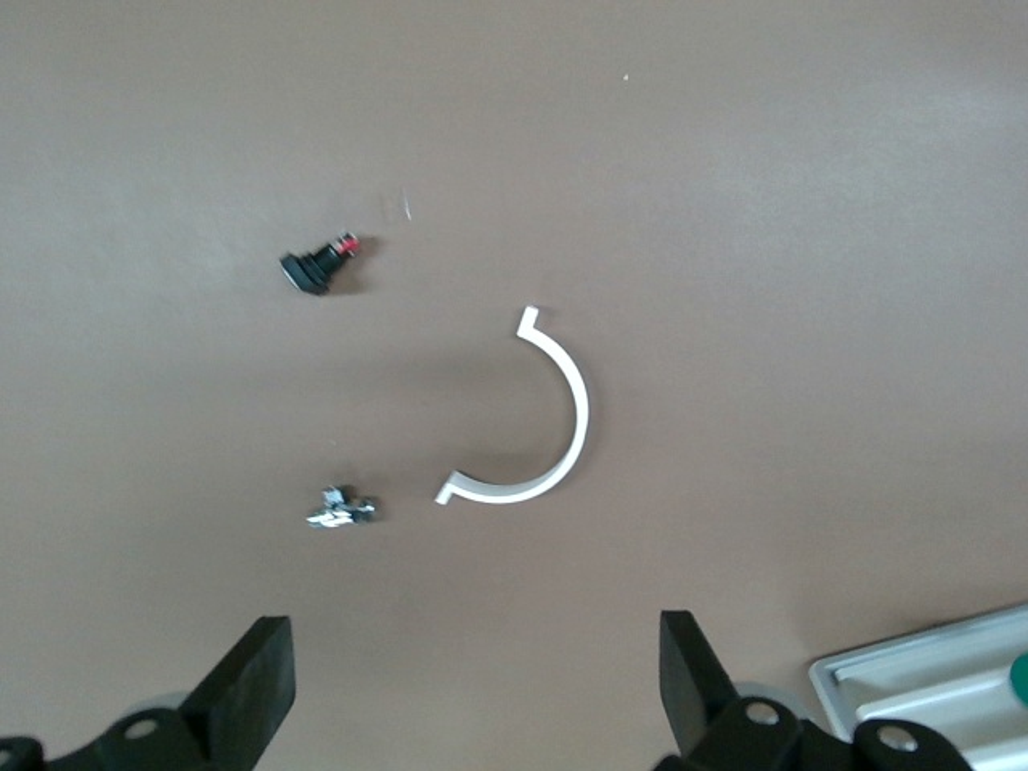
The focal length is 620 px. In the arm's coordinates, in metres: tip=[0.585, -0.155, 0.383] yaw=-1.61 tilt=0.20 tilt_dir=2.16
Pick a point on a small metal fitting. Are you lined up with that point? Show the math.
Small metal fitting: at (344, 509)
Going straight down, the gripper lands at: (577, 376)
Gap right in the picture ≈ -0.217 m
Gap up in the picture ≈ -0.128 m
Picture right, in the arm's axes = (cos(yaw), sin(yaw)) = (cos(-1.61), sin(-1.61)) = (-0.039, -0.999)
Picture up, in the arm's axes = (-sin(yaw), cos(yaw)) = (0.999, -0.039)
Move = gap right × picture right + gap up × picture up = -0.217 × (-0.039, -0.999) + (-0.128) × (0.999, -0.039) = (-0.119, 0.222) m
New position = tip + move = (0.585, -0.155) + (-0.119, 0.222) = (0.466, 0.067) m
Length of the move = √((-0.119)² + 0.222²) = 0.252 m
Lined up (within 0.02 m)? 0.252 ≥ 0.02, so no
